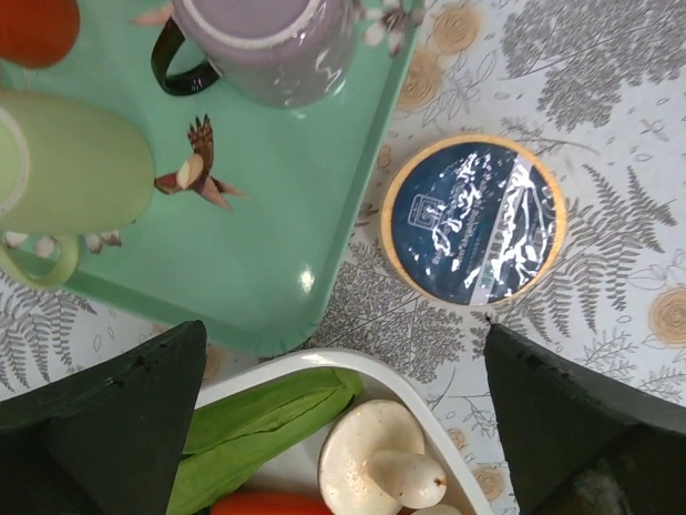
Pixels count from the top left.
axial distance tip to the green tray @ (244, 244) ... 13.9 centimeters
the purple mug @ (264, 40) distance (gripper tips) ... 14.9 centimeters
the green mug @ (43, 165) distance (gripper tips) ... 17.9 centimeters
side shift to align with the green tray ... left: 6.9 centimeters
